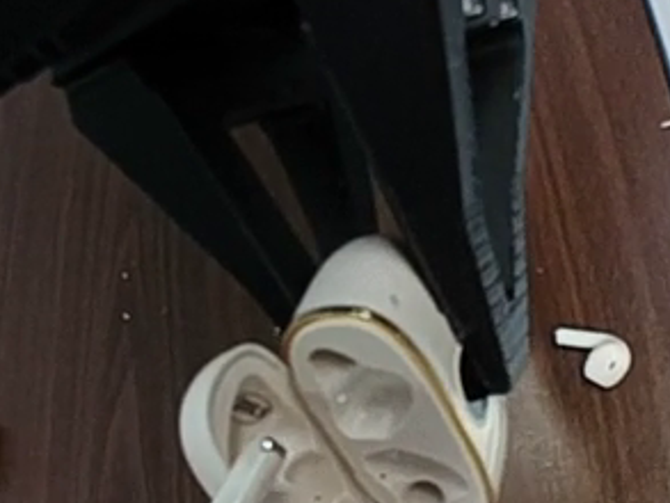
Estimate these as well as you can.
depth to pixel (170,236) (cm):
39
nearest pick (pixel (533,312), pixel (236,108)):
pixel (236,108)
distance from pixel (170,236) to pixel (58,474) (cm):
14
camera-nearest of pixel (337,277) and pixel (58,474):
pixel (337,277)
